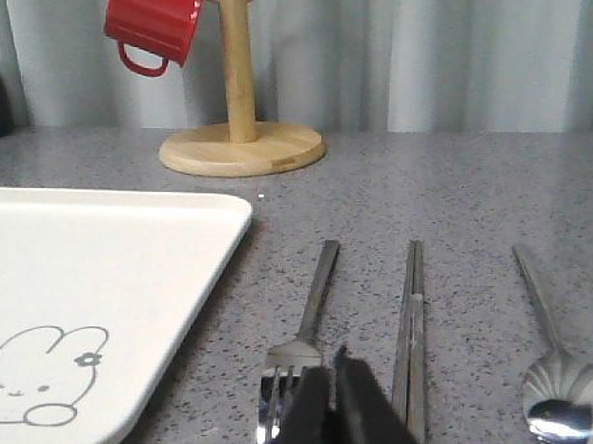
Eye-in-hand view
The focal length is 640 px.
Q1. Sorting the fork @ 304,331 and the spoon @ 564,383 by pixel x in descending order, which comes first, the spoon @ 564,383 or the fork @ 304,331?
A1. the spoon

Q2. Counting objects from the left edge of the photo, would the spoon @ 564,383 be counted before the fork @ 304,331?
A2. no

